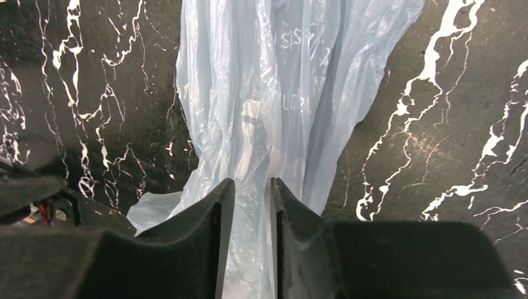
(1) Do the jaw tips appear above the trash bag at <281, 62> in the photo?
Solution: no
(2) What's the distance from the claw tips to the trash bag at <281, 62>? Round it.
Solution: 7 cm
